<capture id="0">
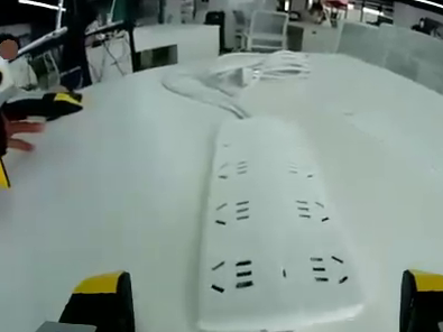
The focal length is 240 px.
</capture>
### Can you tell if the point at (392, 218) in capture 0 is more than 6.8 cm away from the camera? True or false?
true

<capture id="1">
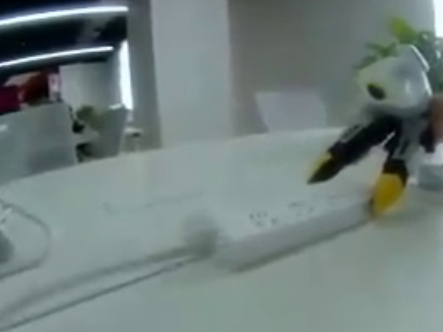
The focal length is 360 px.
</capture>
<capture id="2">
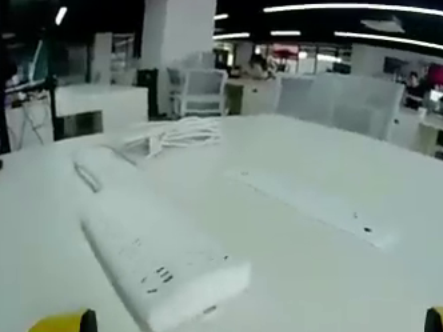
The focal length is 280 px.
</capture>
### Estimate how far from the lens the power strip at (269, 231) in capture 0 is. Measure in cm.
13.3 cm

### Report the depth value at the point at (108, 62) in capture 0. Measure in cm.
167.3 cm

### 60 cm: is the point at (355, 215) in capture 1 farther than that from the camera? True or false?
false

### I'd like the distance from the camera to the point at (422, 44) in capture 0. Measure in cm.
62.3 cm

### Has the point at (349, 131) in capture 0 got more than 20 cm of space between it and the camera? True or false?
true

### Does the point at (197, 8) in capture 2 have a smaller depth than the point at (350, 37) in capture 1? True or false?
false

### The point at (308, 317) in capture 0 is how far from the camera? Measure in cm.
9.0 cm

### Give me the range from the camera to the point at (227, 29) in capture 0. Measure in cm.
367.5 cm

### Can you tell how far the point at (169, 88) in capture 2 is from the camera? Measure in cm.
419.5 cm

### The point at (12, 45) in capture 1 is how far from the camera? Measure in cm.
369.4 cm

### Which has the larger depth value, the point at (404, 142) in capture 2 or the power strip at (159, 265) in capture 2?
the point at (404, 142) in capture 2

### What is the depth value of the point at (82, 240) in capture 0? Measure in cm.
16.7 cm

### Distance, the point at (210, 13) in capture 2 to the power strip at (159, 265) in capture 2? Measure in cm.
501.0 cm

